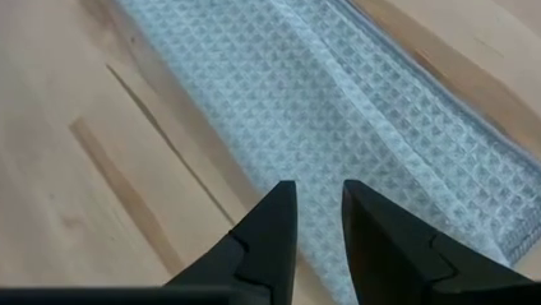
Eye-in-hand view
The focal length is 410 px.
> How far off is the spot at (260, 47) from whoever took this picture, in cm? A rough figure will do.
23cm
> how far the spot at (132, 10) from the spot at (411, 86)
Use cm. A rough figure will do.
18cm
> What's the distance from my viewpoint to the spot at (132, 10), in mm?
261mm
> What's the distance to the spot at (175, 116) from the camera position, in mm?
242mm
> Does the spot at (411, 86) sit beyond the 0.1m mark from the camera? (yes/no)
Yes
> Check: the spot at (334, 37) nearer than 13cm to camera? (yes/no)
No
